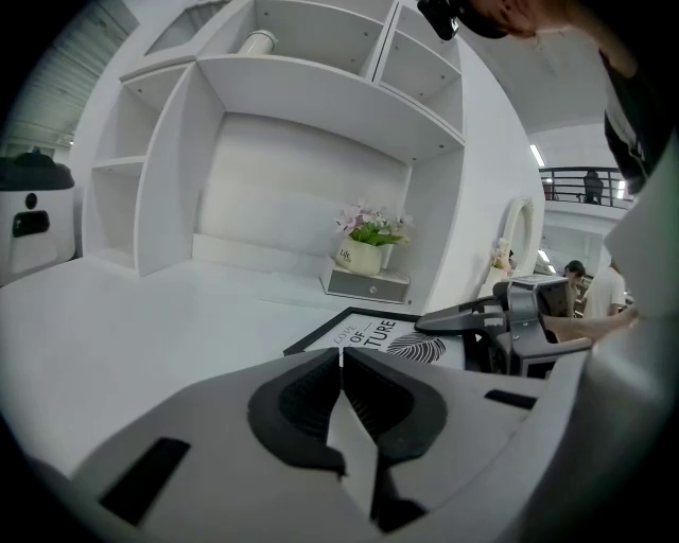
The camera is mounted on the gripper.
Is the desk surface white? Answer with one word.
Yes
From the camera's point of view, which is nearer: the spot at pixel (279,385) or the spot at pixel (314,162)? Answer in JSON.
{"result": "spot at pixel (279,385)"}
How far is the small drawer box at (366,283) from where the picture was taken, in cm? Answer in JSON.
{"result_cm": 41.3}
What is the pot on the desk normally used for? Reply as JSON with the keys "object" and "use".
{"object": "pot", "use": "holding plants or flowers"}
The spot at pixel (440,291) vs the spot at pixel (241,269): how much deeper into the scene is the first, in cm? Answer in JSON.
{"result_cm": 26.3}
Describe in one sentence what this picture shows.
A fisheye view from a gripper shows a white desk with built-in shelves, a framed print lying on it, and a second gripper on the right, with people in the background.
